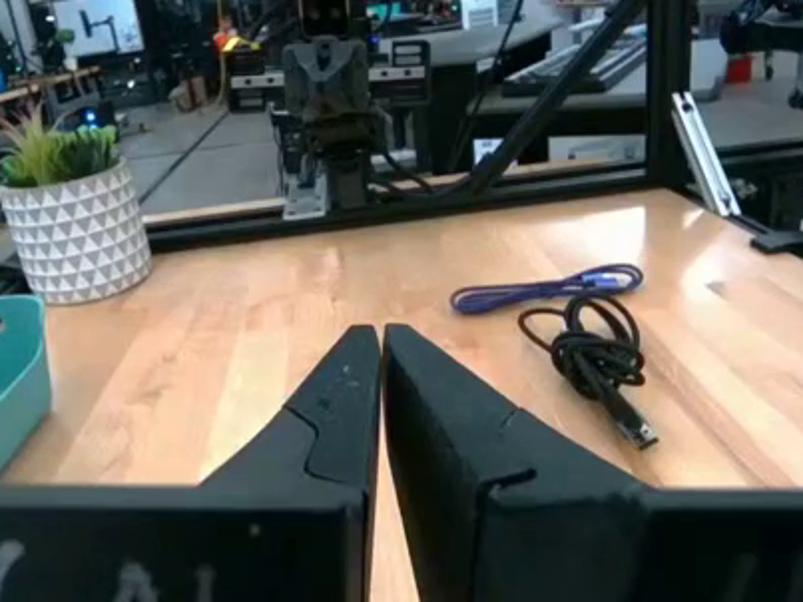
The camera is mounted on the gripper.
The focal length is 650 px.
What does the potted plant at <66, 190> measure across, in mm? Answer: 124mm
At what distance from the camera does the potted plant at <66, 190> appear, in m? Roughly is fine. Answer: 0.61m
